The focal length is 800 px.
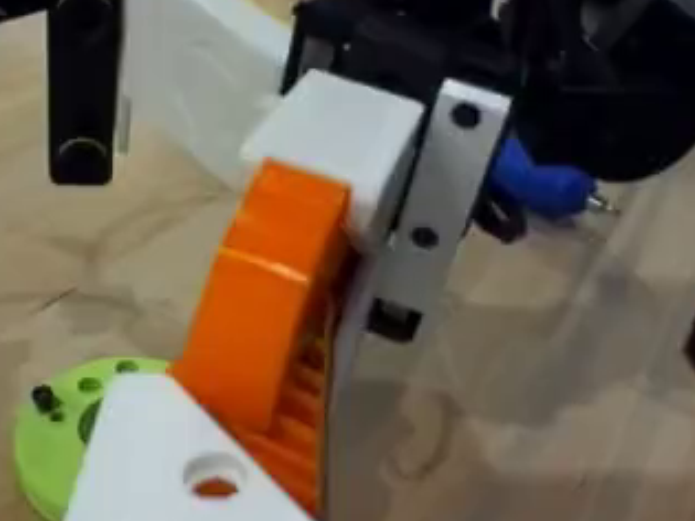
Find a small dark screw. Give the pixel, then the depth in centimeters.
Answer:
(45, 400), 32.5 centimeters

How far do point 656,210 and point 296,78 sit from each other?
45.8cm

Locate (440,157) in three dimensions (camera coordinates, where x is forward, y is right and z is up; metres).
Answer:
(0.211, 0.024, 0.027)

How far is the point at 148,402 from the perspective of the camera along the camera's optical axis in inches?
4.60

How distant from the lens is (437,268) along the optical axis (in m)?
0.232

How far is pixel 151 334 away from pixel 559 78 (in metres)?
0.238

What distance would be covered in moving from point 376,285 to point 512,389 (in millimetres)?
211

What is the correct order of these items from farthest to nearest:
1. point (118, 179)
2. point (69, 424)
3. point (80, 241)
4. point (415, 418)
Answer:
point (118, 179), point (80, 241), point (415, 418), point (69, 424)

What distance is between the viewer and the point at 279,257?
0.135m

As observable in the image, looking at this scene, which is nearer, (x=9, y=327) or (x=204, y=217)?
(x=9, y=327)

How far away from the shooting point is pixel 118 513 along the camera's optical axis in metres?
0.097

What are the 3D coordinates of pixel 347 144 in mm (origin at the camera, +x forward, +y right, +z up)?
(175, 0, 25)

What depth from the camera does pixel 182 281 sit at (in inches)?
17.68

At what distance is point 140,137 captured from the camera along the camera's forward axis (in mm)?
574

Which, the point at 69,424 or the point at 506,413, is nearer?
the point at 69,424

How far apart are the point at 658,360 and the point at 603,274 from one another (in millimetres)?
80

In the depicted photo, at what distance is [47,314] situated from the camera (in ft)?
1.338

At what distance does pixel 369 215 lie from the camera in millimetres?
163
